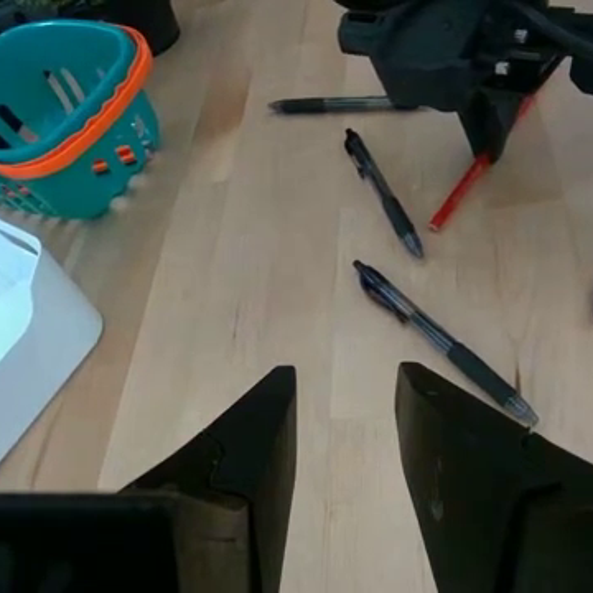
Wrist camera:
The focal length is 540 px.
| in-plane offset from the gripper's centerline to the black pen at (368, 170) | Right by 0.047 meters and up by 0.014 meters |
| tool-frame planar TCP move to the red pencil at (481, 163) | Right by 0.120 meters and up by 0.021 meters |
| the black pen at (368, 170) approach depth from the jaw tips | 0.297 meters |
